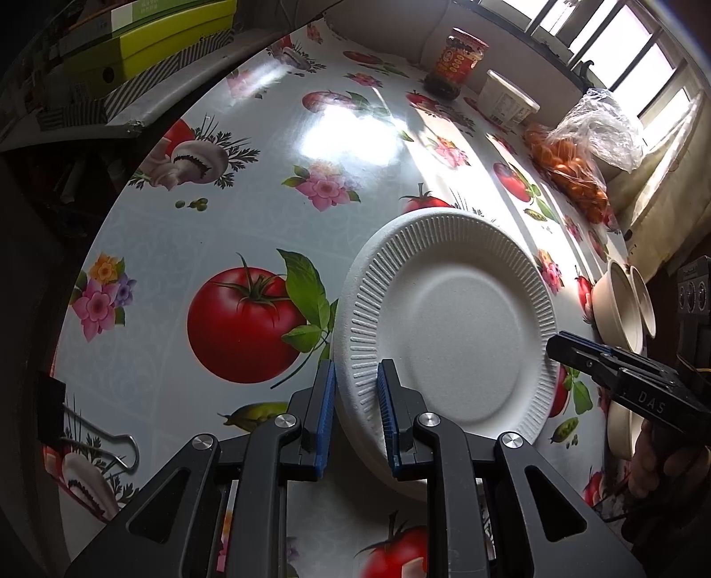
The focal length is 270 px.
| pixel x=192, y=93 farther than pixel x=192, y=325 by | 0.112 meters. |
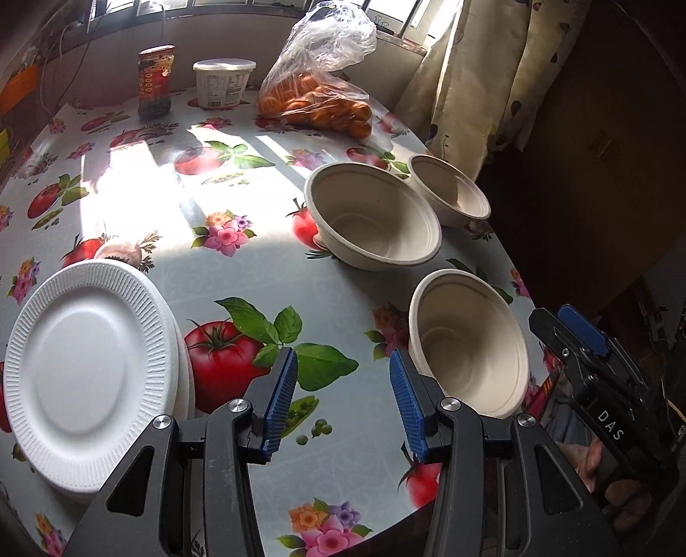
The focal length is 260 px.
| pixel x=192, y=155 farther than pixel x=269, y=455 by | 0.201 meters. |
